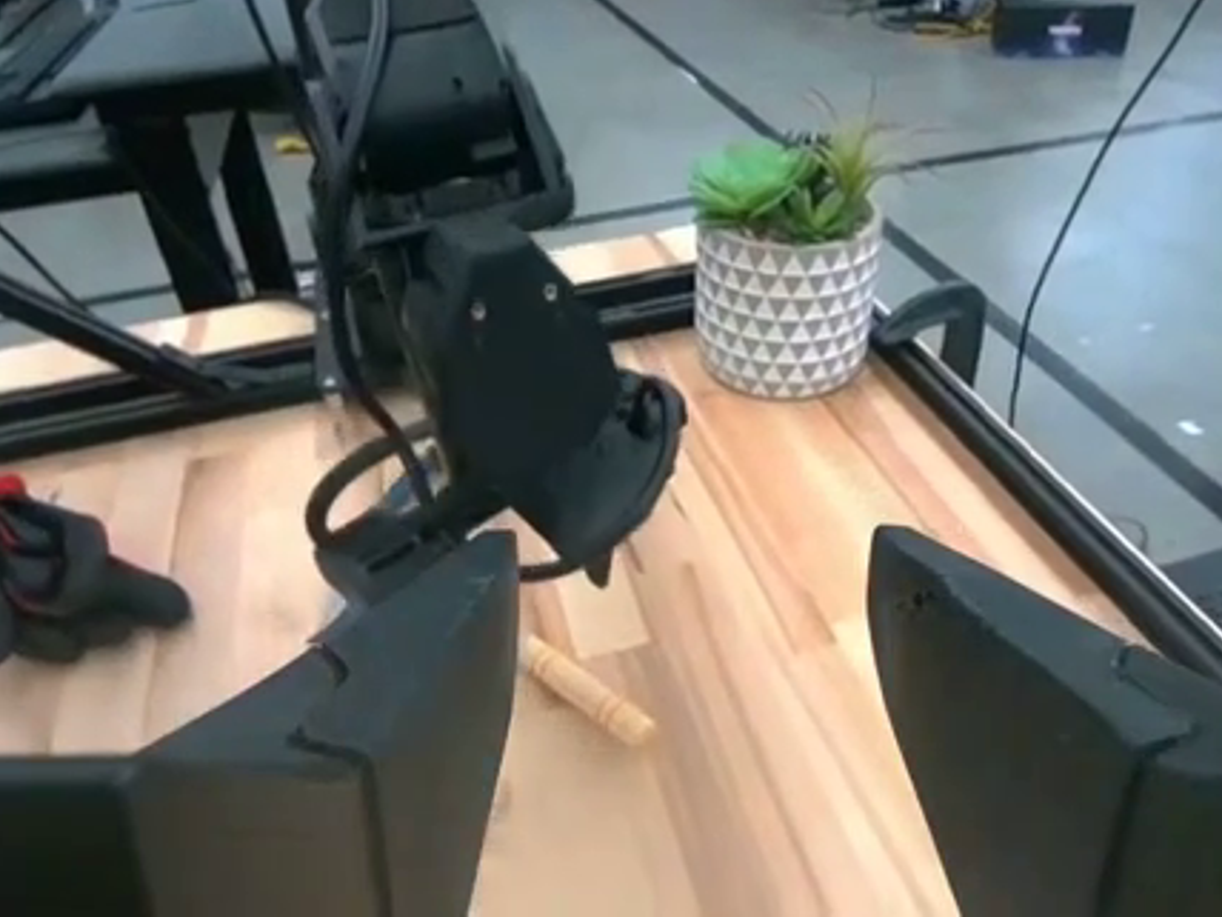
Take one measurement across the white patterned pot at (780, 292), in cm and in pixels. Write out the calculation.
Physical span ~ 12.5 cm
Edge pixels: (698, 307), (872, 307)
Span in the image = 872 - 698 = 174 px
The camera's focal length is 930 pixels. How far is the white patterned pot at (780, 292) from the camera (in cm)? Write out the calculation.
Distance from the camera = focal length * physical span / span in the image = 930 * 12.5 / 174 = 66.8 cm
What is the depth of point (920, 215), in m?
2.88
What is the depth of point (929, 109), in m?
3.63
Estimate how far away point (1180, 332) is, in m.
2.25
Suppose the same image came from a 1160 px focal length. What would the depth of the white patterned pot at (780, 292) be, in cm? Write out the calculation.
Distance from the camera = focal length * physical span / span in the image = 1160 * 12.5 / 174 = 83.3 cm
